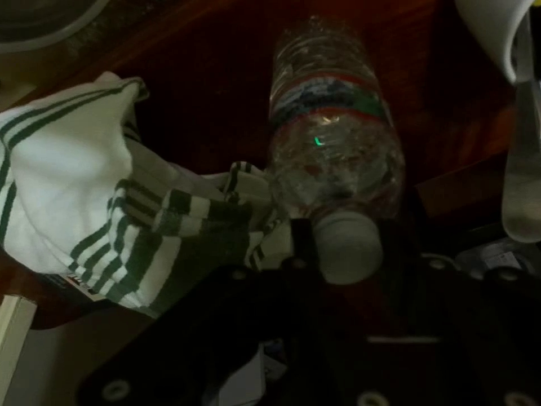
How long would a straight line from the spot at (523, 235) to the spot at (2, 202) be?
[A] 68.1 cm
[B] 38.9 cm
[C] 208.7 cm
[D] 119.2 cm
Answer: B
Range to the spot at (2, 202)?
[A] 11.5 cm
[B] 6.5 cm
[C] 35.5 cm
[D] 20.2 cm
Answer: C
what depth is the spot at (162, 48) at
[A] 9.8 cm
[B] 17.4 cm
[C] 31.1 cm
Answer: C
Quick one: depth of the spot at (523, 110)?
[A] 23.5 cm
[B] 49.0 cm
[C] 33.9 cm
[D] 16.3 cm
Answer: A
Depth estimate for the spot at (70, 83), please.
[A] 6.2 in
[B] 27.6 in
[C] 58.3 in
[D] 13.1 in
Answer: D
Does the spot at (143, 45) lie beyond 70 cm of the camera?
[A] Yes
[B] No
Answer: B
